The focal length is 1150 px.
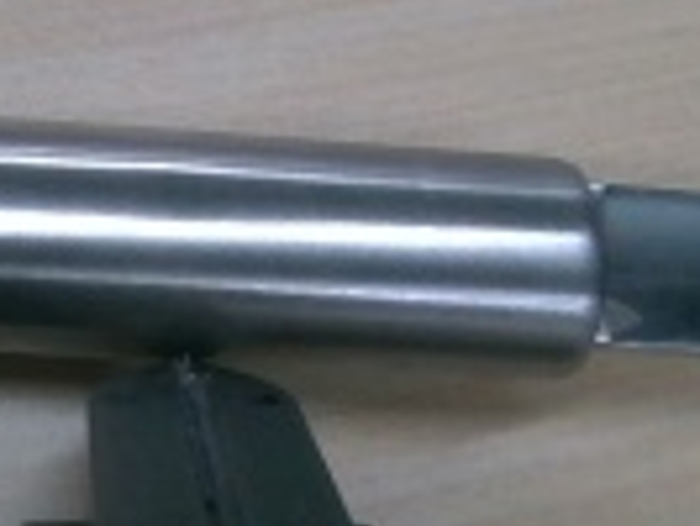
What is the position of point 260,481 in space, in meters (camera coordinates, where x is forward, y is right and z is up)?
(0.083, -0.006, -0.016)

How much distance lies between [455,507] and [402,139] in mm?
41

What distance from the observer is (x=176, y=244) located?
10.5 centimetres

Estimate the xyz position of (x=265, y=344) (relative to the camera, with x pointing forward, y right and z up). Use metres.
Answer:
(0.094, -0.007, -0.007)

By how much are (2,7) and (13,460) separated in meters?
0.049

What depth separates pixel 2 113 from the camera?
0.119 metres

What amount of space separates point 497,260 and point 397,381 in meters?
0.019

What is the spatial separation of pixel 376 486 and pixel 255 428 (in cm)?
3.6

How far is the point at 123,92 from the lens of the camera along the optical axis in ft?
0.407

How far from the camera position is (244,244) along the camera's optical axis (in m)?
0.107

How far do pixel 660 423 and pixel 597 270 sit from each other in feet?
0.085

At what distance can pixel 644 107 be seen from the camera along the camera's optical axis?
0.480 feet

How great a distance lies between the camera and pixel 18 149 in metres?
0.103

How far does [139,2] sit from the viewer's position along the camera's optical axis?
0.420ft

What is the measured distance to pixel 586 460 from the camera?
0.429ft

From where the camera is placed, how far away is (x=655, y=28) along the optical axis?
0.150 metres

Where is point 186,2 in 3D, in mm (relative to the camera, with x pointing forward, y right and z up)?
(130, -18, 29)
